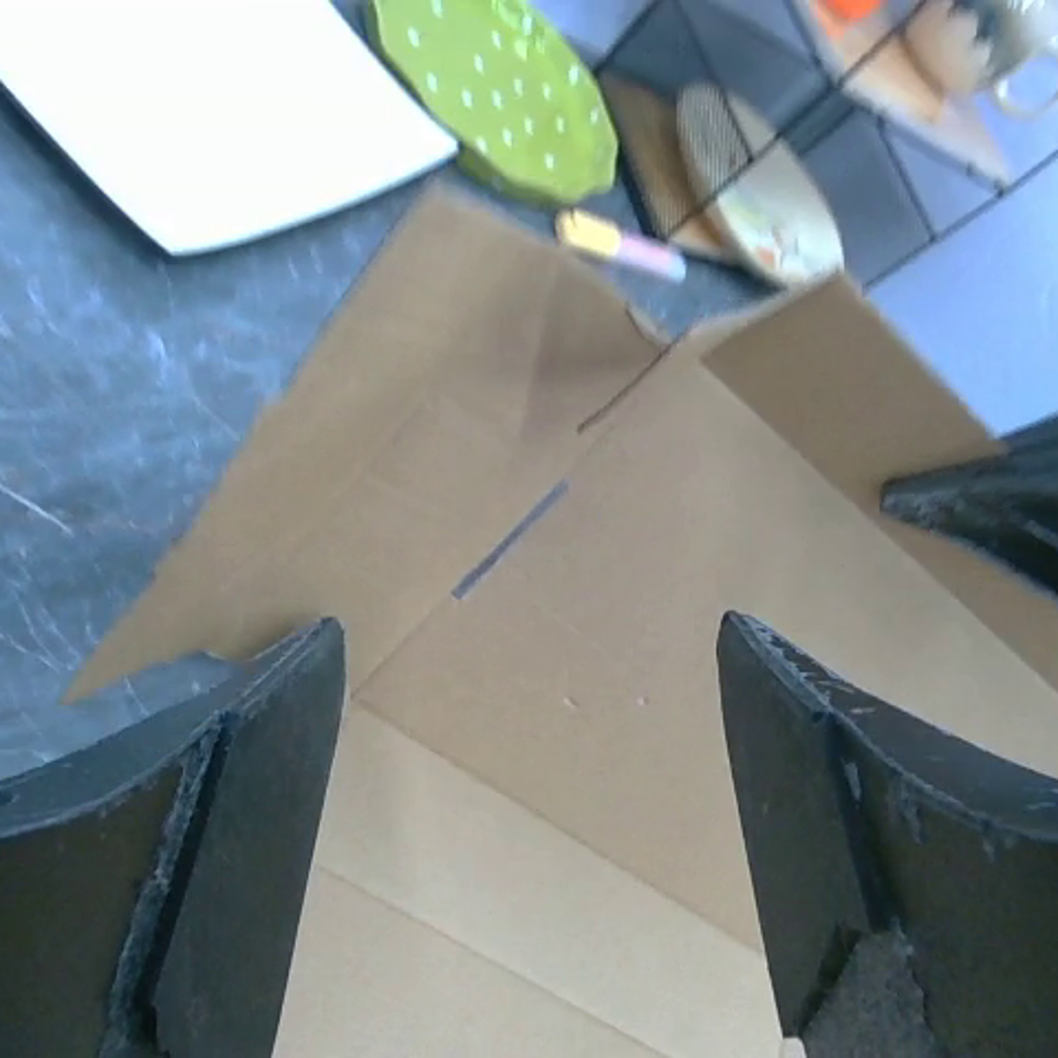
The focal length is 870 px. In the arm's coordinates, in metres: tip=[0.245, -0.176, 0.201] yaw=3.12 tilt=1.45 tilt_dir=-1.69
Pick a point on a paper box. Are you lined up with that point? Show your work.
Paper box: pixel (558, 882)
Where the gripper would land if lowered vertically: (174, 832)
Gap right in the image ≈ 0.127 m
Gap up in the image ≈ -0.008 m
Image right, in the arm's axes = (cos(yaw), sin(yaw)) = (cos(3.12), sin(3.12)) = (-1.000, 0.022)
Image up, in the arm's axes = (-sin(yaw), cos(yaw)) = (-0.022, -1.000)
Move = gap right * image right + gap up * image up = 0.127 * (-1.000, 0.022) + (-0.008) * (-0.022, -1.000) = (-0.127, 0.011) m
Goal = tip + move = (0.245, -0.176) + (-0.127, 0.011) = (0.118, -0.165) m
Length of the move = sqrt((-0.127)^2 + 0.011^2) = 0.127 m
Lined up (within 0.02 m)? 0.127 >= 0.02, so no
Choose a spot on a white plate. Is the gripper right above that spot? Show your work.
White plate: pixel (230, 120)
Where the gripper would land if lowered vertically: (174, 832)
Gap right in the image ≈ -0.048 m (measured in the arm's xy plane; from this camera angle, the point appears right of the landing spot)
Gap up in the image ≈ 0.307 m
Image right, in the arm's axes = (cos(yaw), sin(yaw)) = (cos(3.12), sin(3.12)) = (-1.000, 0.022)
Image up, in the arm's axes = (-sin(yaw), cos(yaw)) = (-0.022, -1.000)
Move = gap right * image right + gap up * image up = -0.048 * (-1.000, 0.022) + 0.307 * (-0.022, -1.000) = (0.041, -0.308) m
Goal = tip + move = (0.245, -0.176) + (0.041, -0.308) = (0.286, -0.484) m
Length of the move = sqrt(0.041^2 + (-0.308)^2) = 0.311 m
Lined up (within 0.02 m)? 0.311 >= 0.02, so no
